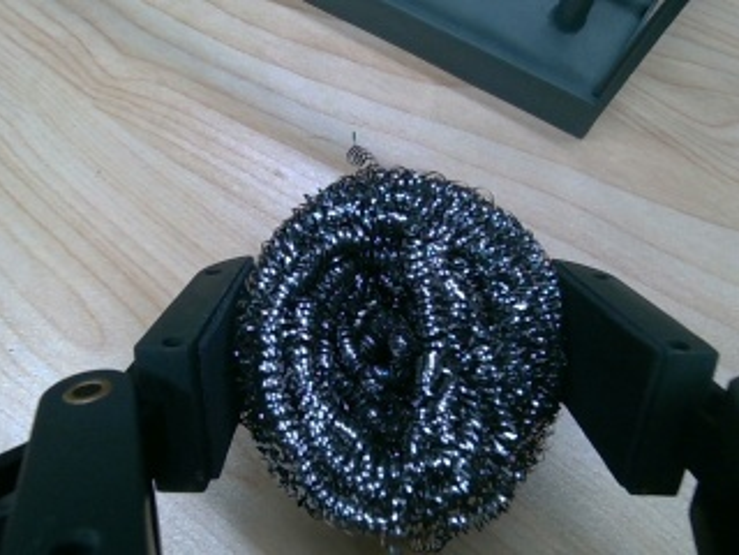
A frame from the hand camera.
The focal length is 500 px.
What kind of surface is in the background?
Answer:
A light wood-grain surface
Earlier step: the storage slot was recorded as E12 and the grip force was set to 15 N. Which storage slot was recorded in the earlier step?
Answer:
The recorded storage slot was E12.
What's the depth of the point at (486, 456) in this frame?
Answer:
About 7.7 cm
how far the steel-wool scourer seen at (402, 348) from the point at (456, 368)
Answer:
About 0.9 cm
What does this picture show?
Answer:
It shows a round steel-wool scourer between the black jaws of a gripper, with a dark tray-like object partly in view behind it.
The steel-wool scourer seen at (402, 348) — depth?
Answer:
About 8.2 cm
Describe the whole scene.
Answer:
A round, shiny metal scourer sits between the two black jaws of a gripper, above a light wood-grain surface. A loose curl of wire sticks out from its top edge. Part of a dark tray-like object is visible at the top of the picture.
